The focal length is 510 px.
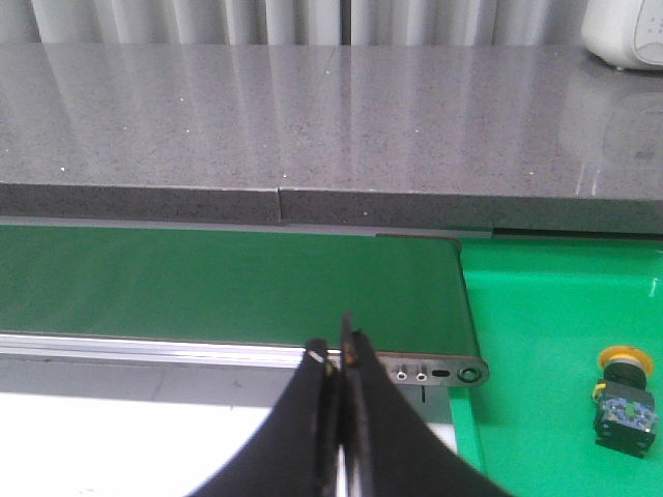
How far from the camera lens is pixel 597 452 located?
0.370 metres

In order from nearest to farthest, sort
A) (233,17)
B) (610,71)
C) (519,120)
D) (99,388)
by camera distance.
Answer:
(99,388) < (519,120) < (610,71) < (233,17)

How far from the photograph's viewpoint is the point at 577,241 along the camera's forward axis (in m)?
0.530

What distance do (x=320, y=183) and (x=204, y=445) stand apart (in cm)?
27.1

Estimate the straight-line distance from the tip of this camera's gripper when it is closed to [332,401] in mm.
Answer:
27

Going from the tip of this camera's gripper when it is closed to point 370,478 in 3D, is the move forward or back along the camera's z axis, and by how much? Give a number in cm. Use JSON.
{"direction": "back", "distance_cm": 5.2}

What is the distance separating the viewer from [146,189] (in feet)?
1.762

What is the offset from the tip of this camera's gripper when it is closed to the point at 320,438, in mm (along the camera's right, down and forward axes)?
(-4, -2, -41)

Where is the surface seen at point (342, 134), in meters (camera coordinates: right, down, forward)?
(0.018, -0.130, 0.648)

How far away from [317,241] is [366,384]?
391mm

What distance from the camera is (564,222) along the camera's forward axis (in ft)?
1.669

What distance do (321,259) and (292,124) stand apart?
0.282 meters

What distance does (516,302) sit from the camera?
1.676ft

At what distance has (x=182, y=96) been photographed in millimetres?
788

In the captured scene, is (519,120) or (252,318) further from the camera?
(519,120)

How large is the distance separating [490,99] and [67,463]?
0.670 m

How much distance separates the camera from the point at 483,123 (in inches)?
26.17

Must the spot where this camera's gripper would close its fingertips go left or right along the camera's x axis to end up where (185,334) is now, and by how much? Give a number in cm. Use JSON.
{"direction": "left", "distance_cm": 11.0}

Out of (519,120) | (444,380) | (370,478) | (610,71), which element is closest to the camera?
(370,478)

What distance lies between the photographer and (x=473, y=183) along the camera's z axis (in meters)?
0.524

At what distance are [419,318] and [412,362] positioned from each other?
43mm

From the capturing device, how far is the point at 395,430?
0.076m

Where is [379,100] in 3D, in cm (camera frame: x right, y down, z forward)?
(7.6, -20.1, 75.6)

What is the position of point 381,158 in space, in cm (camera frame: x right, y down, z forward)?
(6.1, -8.8, 58.1)

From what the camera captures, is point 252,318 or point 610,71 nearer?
point 252,318

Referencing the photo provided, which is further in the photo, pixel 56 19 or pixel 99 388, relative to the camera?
pixel 56 19

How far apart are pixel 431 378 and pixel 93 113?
0.612m
